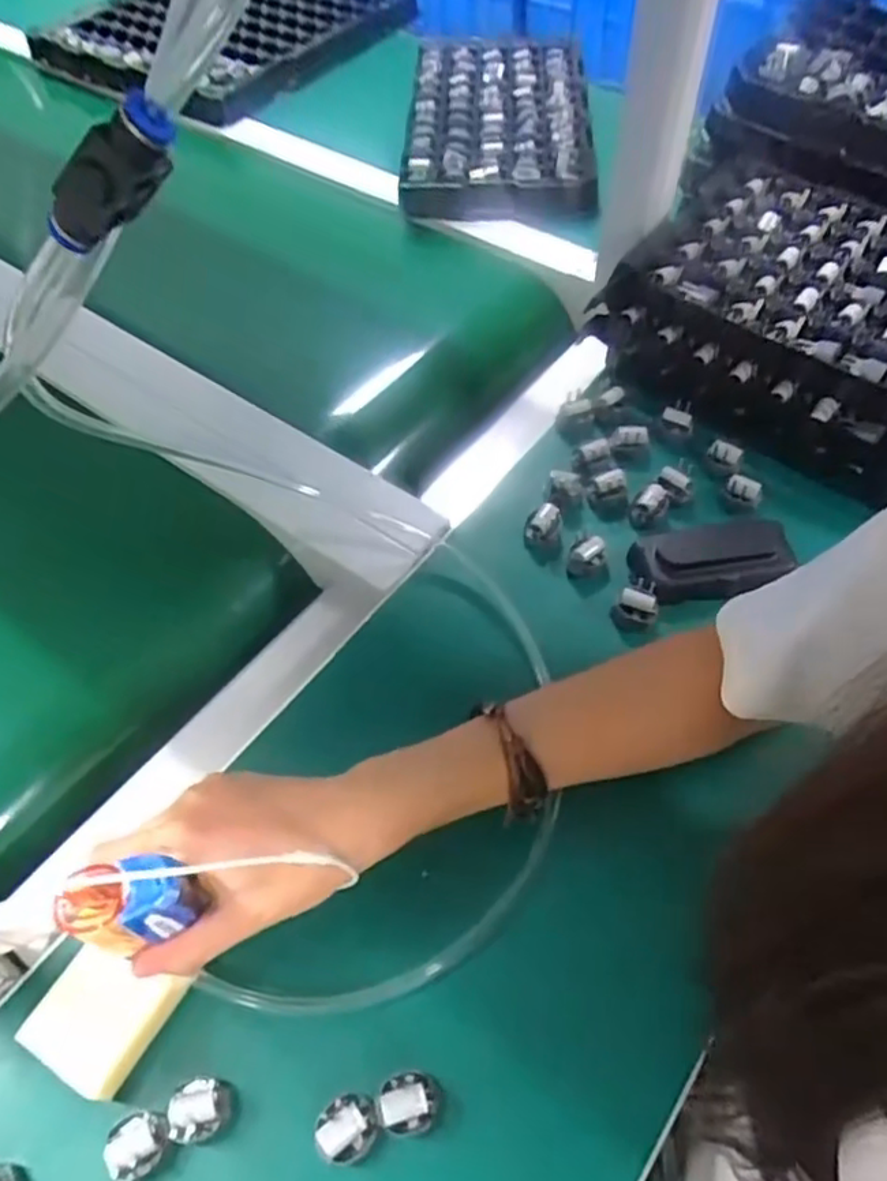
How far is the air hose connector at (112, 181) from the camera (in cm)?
21.2
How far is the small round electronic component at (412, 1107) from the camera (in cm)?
36.4
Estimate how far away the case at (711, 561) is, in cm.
52.7
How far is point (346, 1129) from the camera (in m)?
0.35
